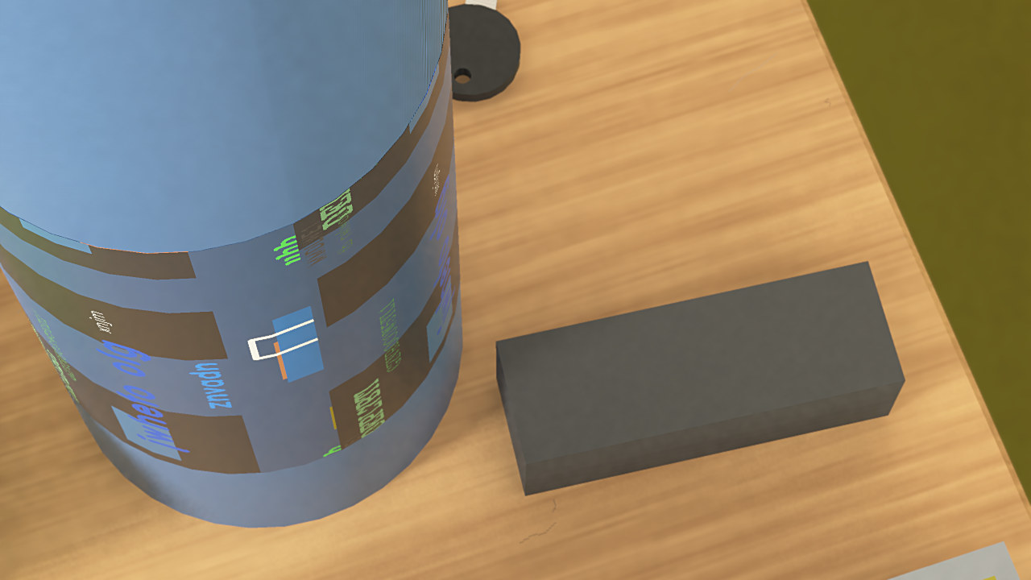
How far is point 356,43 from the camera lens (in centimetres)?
31.8

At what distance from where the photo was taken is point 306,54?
309mm

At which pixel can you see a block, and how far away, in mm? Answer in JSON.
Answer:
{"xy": [697, 377], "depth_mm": 484}

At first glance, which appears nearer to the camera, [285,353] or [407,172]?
[407,172]

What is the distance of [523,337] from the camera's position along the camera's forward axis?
1.598ft

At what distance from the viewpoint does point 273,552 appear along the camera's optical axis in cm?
49.3

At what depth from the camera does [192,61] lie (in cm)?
29.6

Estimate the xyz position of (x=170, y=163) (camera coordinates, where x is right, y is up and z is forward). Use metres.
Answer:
(-0.049, 0.018, 0.322)

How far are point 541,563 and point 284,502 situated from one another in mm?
58

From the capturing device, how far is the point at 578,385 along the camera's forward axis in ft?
1.585

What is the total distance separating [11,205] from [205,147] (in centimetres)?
4.5

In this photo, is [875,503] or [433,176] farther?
[875,503]

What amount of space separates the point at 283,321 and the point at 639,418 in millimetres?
116

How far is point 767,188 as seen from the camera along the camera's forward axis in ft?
1.725

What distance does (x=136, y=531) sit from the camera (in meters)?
0.495

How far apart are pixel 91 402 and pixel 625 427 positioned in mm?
111

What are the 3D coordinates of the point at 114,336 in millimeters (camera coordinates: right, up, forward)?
(-69, -8, 391)
